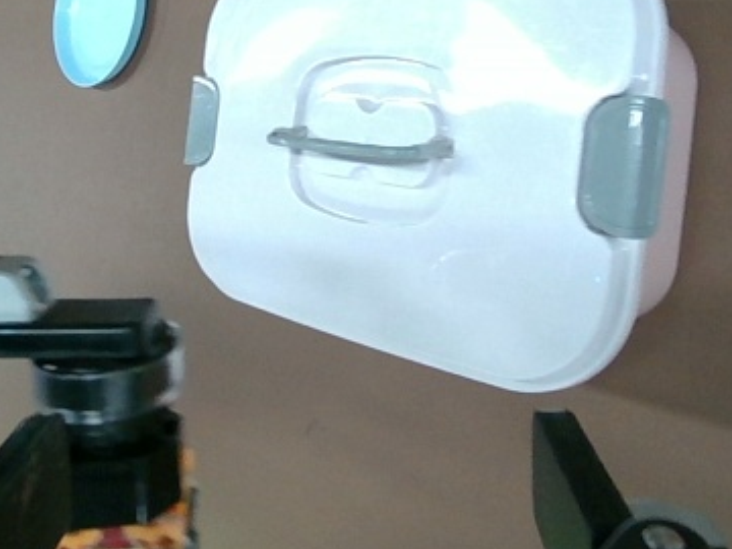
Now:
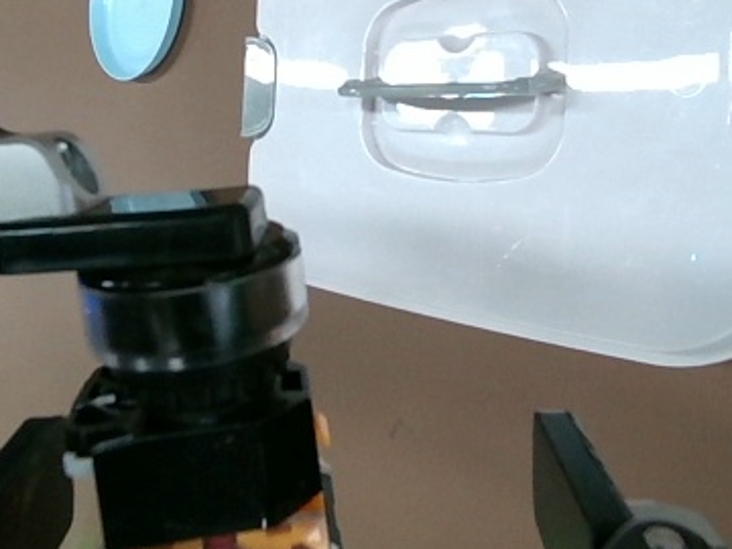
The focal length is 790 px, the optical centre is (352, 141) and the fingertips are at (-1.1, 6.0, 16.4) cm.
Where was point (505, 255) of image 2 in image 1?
[397, 289]
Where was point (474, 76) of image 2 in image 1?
[380, 136]
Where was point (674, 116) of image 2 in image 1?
[531, 189]
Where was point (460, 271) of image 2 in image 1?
[361, 299]
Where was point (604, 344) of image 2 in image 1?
[469, 370]
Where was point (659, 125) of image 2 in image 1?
[521, 195]
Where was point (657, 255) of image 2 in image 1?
[512, 301]
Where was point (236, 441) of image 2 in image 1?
[128, 468]
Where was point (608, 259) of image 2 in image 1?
[476, 300]
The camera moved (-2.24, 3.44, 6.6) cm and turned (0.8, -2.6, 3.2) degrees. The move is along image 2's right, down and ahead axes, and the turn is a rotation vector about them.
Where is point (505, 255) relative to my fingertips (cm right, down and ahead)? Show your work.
In image 1: (397, 289)
Lens distortion: small
Corrected for the turn = (397, 289) rotated by (-0.8, 2.6, -3.2) degrees = (442, 297)
Parallax in x = 442 - 505 = -63 px
Pixels from centre = 442 - 352 = 90 px
Depth = (focal length * move right - pixels from centre * move ahead) / parallax = (790 * (-2.24) - 90 * 6.6) / (-63) = (-1769.6 - 594) / (-63) = -2363.6 / (-63) = 37.5 cm
Right of the camera = (x - centre x) * depth / focal length = (505 - 352) * 37.5 / 790 = 7.3 cm
Down from the camera = (y - centre y) * depth / focal length = (255 - 141) * 37.5 / 790 = 5.4 cm
From the fingertips = (right, down, depth) - fingertips = (7.3, 5.4, 37.5) - (-1.1, 6.0, 16.4) = (8.4, -0.6, 21.1) cm
Between the fingers? no
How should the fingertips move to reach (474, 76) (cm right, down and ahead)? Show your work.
In image 1: (380, 136)
Lens distortion: small
Corrected for the turn = (380, 136) rotated by (-0.8, 2.6, -3.2) degrees = (416, 144)
Parallax in y = 144 - 76 = 68 px
Pixels from centre = 144 - 141 = 3 px
Depth = (focal length * move down - pixels from centre * move ahead) / parallax = (790 * 3.44 - 3 * 6.6) / 68 = (2717.6 - 19.8) / 68 = 2697.8 / 68 = 39.7 cm
Right of the camera = (x - centre x) * depth / focal length = (474 - 352) * 39.7 / 790 = 6.1 cm
Down from the camera = (y - centre y) * depth / focal length = (76 - 141) * 39.7 / 790 = -3.3 cm
From the fingertips = (right, down, depth) - fingertips = (6.1, -3.3, 39.7) - (-1.1, 6.0, 16.4) = (7.2, -9.3, 23.3) cm
Between the fingers? no
